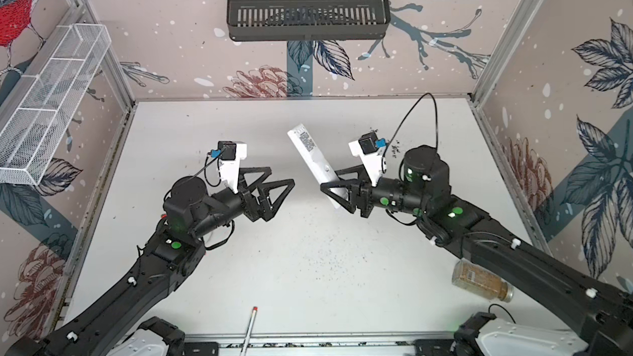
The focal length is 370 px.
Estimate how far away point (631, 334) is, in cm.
39.6
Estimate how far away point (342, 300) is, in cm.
83.6
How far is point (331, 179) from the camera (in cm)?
73.4
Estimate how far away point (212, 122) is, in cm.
123.1
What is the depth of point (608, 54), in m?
0.75
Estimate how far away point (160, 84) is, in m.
1.26
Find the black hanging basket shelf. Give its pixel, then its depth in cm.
(254, 13), 97.7 cm
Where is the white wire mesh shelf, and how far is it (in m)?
(61, 72), 0.883 m
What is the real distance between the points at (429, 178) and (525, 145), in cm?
63.0
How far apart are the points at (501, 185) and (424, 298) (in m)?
0.42
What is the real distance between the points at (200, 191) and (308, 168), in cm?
22.9
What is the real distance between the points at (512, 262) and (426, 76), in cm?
83.5
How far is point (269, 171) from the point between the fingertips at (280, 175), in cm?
5.0
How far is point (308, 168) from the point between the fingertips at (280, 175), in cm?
5.7
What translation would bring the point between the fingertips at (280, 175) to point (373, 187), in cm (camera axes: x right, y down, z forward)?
17.2, 1.4, -6.0
